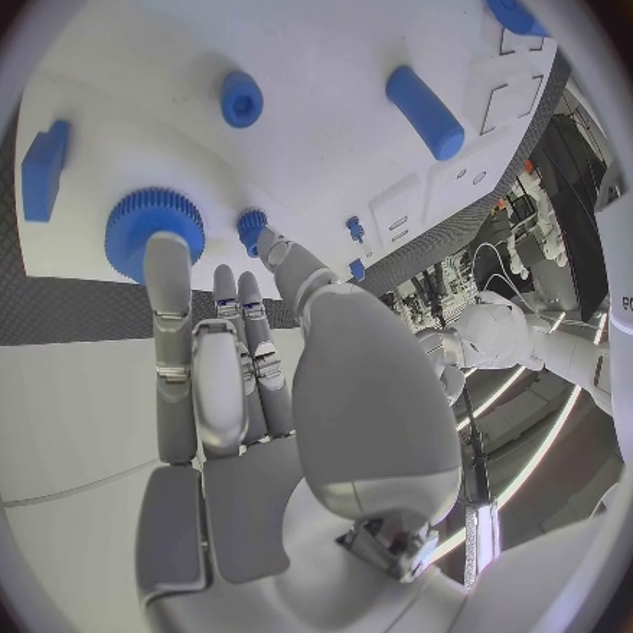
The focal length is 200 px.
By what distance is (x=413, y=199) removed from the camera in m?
0.182

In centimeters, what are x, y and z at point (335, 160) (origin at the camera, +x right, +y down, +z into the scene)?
(1.2, -7.6, 10.5)

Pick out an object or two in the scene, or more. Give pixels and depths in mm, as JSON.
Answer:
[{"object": "blue gear", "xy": [153, 228], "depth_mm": 76}]

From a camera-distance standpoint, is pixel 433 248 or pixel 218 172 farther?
pixel 433 248

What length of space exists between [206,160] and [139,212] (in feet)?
0.131

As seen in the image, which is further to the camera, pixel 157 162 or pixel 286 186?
pixel 286 186

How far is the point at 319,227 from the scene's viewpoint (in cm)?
17.8

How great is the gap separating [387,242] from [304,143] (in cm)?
19.9

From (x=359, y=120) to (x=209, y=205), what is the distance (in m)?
0.094

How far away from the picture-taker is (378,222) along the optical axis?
201mm

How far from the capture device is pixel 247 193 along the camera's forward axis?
10.9cm

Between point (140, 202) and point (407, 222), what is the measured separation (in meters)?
0.260

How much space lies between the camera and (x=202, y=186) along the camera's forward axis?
87 mm

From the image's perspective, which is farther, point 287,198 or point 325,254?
point 325,254

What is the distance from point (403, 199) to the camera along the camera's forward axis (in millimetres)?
176

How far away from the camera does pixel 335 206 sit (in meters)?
0.161

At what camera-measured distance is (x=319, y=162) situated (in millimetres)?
103

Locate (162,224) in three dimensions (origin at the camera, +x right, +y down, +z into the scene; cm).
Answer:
(-8.0, -4.0, 7.8)
